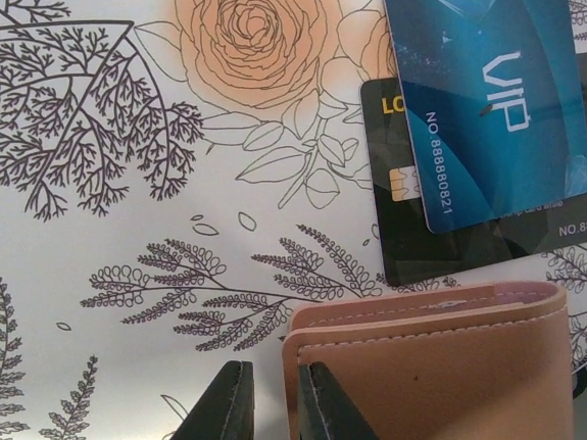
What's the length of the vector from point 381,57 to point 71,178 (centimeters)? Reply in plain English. Going straight from point 381,57 to point 71,178 covers 8.0 centimetres.
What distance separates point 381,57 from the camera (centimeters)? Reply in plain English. As far as I can tell, point 381,57 is 11.4 centimetres from the camera.
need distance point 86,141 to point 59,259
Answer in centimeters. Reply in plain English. The distance from point 86,141 to point 59,259 is 2.7 centimetres.
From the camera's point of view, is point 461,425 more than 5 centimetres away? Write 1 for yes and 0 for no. 1
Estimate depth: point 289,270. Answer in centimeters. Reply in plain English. From where the picture was taken, point 289,270 is about 11.1 centimetres away.
